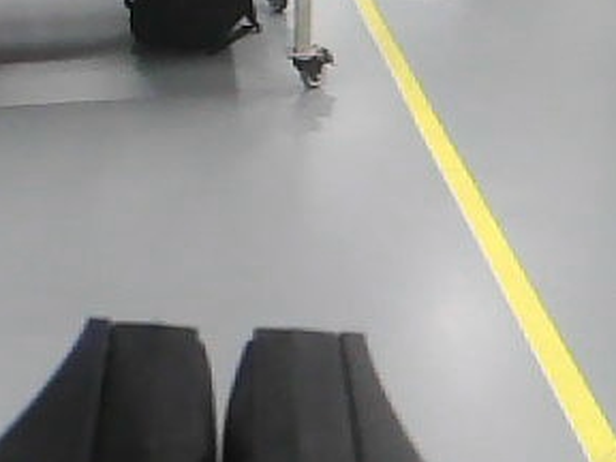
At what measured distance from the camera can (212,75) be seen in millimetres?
2704

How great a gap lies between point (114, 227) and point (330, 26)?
1290mm

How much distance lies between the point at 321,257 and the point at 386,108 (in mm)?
713

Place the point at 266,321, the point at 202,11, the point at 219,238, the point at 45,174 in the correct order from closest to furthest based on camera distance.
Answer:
the point at 266,321
the point at 219,238
the point at 45,174
the point at 202,11

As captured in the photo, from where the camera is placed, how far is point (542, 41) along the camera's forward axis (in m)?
2.98

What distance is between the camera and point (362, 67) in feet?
9.13

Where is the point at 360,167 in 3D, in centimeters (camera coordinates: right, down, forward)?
(11.3, -13.5, 225.6)

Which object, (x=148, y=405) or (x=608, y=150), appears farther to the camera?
(x=608, y=150)

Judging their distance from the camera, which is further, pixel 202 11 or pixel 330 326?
pixel 202 11

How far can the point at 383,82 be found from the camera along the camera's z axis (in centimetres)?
269.0

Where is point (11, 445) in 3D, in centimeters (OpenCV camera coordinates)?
(-2.7, 1.9, 9.5)

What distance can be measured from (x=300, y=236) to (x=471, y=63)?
3.401 ft

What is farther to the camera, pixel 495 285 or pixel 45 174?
pixel 45 174

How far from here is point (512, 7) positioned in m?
3.23

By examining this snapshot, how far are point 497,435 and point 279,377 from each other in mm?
1475

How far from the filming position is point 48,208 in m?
2.06

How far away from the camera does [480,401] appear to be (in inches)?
62.71

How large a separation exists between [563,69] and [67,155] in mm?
1310

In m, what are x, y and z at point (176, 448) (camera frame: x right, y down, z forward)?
(-0.012, 0.020, 0.098)

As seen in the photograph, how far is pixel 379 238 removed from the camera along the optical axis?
1990 millimetres

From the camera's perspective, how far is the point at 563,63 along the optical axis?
2825 millimetres

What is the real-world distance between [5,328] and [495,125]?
126.1 cm

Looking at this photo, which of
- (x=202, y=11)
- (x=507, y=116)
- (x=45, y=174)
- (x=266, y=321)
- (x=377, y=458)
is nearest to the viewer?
(x=377, y=458)
